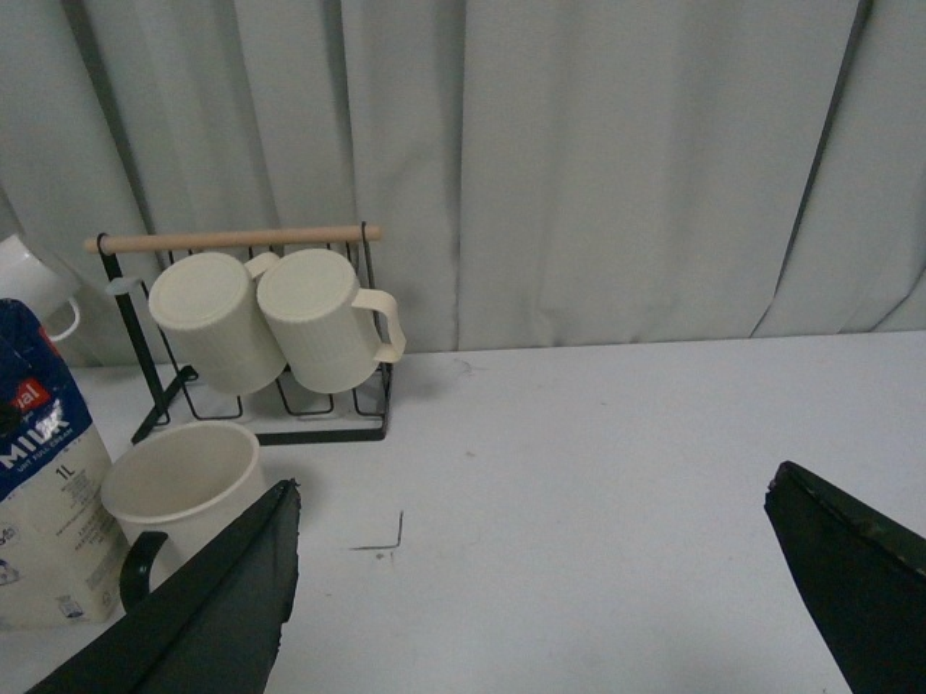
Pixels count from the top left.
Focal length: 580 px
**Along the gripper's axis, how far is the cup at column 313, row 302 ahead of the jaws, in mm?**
304 mm

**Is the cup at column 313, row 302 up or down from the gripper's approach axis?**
down

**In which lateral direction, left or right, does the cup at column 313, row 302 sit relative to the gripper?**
left

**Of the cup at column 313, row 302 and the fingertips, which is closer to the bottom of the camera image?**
the fingertips

